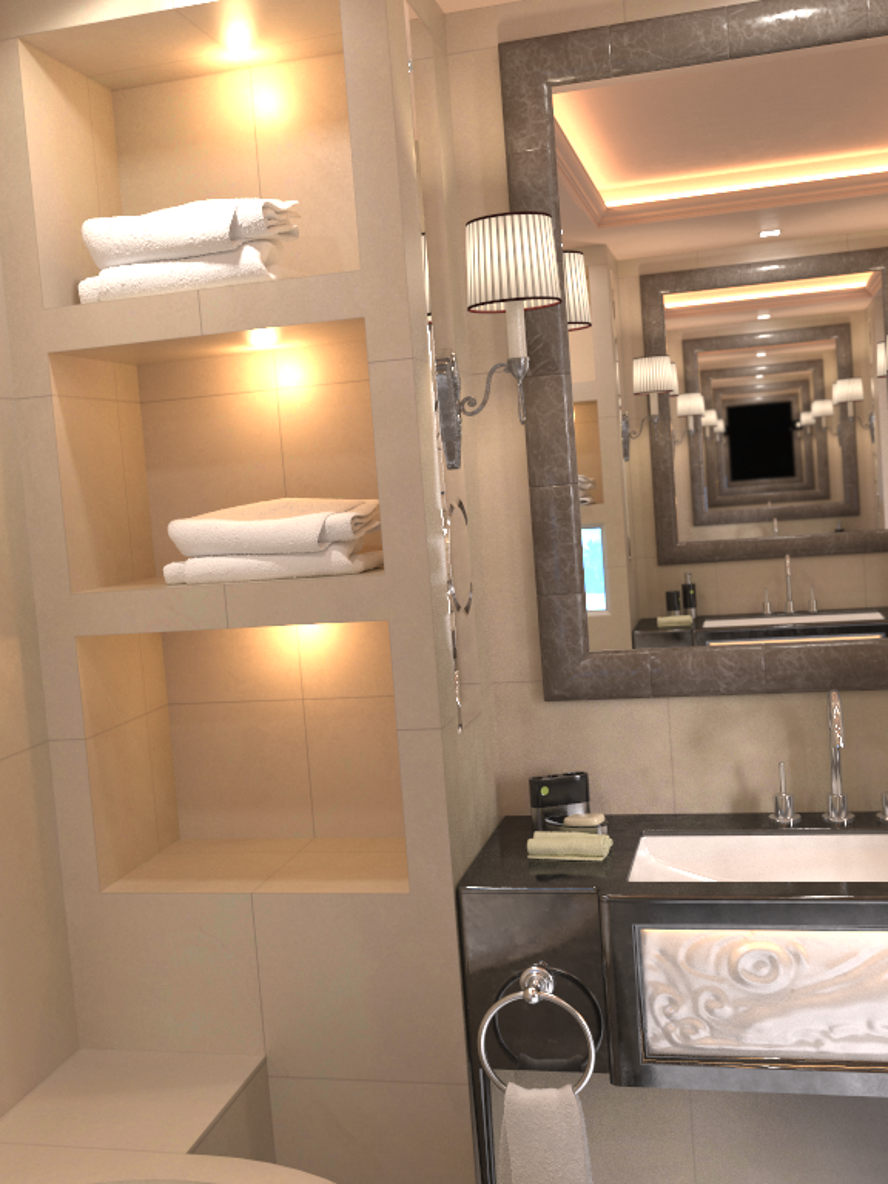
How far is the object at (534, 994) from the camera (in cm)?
234.8
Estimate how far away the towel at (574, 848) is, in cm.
255.1
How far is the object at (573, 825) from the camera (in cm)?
265.0
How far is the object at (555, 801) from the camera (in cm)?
274.5
